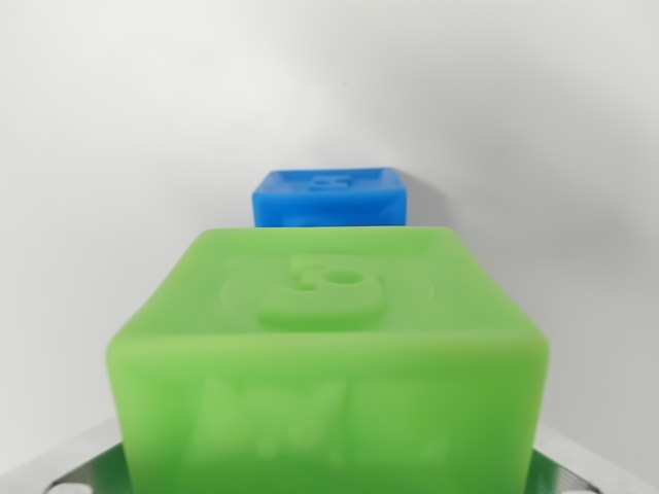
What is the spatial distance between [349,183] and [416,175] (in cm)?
4.3

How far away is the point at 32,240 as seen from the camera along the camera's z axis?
0.777 feet

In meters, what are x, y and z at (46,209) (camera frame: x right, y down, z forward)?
(-0.129, -0.017, 0.233)

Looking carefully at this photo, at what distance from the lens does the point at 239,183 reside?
229mm

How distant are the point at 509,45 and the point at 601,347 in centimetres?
14.6

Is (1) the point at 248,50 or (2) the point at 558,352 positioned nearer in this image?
(1) the point at 248,50

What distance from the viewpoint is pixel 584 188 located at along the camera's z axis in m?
0.229

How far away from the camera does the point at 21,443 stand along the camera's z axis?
0.266 m

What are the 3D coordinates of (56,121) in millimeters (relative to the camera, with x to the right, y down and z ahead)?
(-119, -54, 222)

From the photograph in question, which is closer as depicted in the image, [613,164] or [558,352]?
[613,164]

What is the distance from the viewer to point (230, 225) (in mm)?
235

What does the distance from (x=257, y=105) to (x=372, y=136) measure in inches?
1.97

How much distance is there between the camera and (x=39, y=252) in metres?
0.238

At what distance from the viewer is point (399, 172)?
0.227 m

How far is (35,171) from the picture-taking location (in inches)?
8.98

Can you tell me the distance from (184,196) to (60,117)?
60 millimetres

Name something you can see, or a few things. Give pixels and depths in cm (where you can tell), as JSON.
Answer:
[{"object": "translucent green cube", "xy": [330, 350]}, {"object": "smaller-looking blue cube", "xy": [330, 198], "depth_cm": 18.1}]
